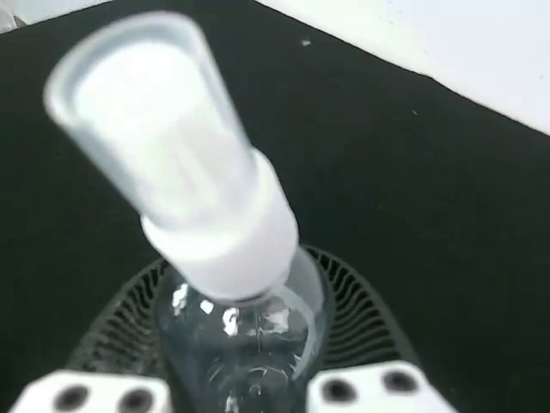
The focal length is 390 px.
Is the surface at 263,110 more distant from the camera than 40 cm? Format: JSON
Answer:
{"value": false}
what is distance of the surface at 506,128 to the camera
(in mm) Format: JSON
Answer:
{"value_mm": 265}
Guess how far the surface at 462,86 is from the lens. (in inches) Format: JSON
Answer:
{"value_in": 12.3}
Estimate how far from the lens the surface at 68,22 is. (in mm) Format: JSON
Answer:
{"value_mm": 326}
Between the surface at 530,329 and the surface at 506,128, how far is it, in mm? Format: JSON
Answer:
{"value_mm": 146}
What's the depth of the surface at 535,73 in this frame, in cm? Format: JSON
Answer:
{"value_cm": 28.0}
